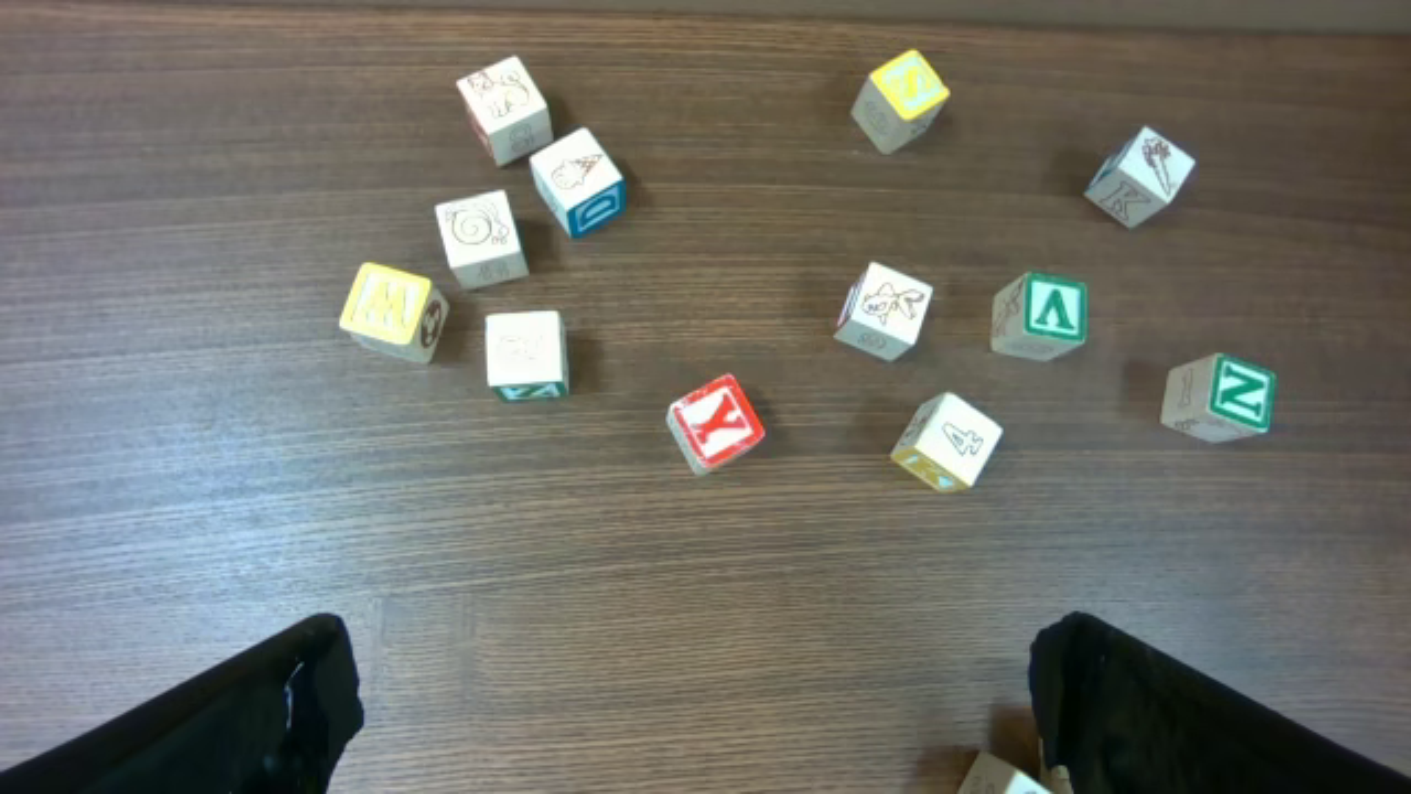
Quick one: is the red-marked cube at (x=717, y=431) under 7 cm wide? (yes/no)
Yes.
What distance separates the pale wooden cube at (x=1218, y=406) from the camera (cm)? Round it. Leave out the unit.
31
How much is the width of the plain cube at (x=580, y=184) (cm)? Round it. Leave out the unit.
3
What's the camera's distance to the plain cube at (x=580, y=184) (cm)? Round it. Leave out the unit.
31
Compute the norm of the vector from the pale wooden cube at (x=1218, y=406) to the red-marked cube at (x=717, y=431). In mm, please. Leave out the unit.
224
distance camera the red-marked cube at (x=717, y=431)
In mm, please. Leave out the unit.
290
